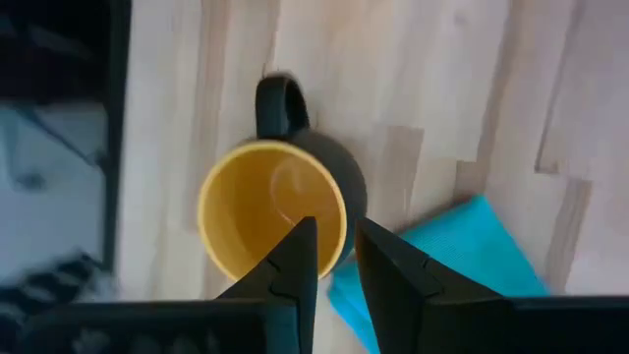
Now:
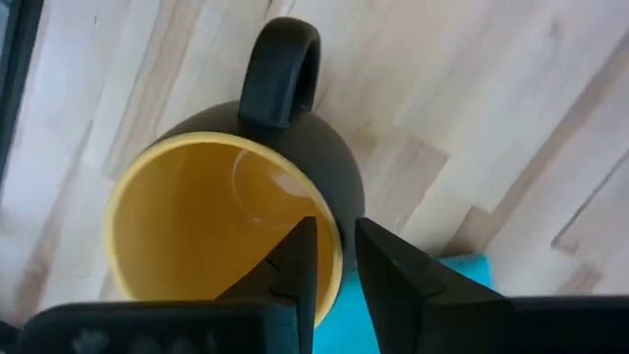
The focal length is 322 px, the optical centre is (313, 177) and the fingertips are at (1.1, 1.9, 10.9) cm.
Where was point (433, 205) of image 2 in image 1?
[427, 170]
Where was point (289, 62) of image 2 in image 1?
[277, 101]
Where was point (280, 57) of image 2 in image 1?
[272, 101]
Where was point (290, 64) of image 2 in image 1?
[278, 102]
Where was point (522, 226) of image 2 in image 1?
[504, 164]
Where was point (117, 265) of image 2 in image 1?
[213, 253]
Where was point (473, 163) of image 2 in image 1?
[444, 129]
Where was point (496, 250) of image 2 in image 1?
[492, 189]
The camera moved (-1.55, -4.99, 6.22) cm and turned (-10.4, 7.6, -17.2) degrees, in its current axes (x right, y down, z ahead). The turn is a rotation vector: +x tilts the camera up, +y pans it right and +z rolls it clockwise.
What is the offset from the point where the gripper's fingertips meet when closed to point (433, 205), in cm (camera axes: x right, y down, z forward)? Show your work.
In image 1: (427, 170)
Lens distortion: small
Corrected for the turn = (427, 170) rotated by (10.4, -7.6, 17.2) degrees = (388, 140)
Disparity in y = 140 - 205 = -65 px
Pixels from centre = 140 - 177 = -37 px
Depth = (focal length * move down - pixels from centre * move ahead) / disparity = (322 * (-4.99) - (-37) * 6.22) / (-65) = (-1606.78 - (-230.14)) / (-65) = -1376.64 / (-65) = 21.2 cm
Right of the camera = (x - centre x) * depth / focal length = (433 - 313) * 21.2 / 322 = 7.9 cm
Down from the camera = (y - centre y) * depth / focal length = (205 - 177) * 21.2 / 322 = 1.8 cm
From the fingertips = (right, down, depth) - fingertips = (7.9, 1.8, 21.2) - (1.1, 1.9, 10.9) = (6.8, -0.1, 10.3) cm
If I closed now, would that point be between the fingertips? no
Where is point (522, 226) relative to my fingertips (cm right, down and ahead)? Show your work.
In image 1: (504, 164)
Lens distortion: small
Corrected for the turn = (504, 164) rotated by (10.4, -7.6, 17.2) degrees = (456, 156)
Disparity in y = 156 - 226 = -70 px
Pixels from centre = 156 - 177 = -21 px
Depth = (focal length * move down - pixels from centre * move ahead) / disparity = (322 * (-4.99) - (-21) * 6.22) / (-70) = (-1606.78 - (-130.62)) / (-70) = -1476.16 / (-70) = 21.1 cm
Right of the camera ~ 13.9 cm
Down from the camera ~ 3.2 cm
From the fingertips = (right, down, depth) - fingertips = (13.9, 3.2, 21.1) - (1.1, 1.9, 10.9) = (12.8, 1.3, 10.2) cm
If I closed now, would that point be between the fingertips? no
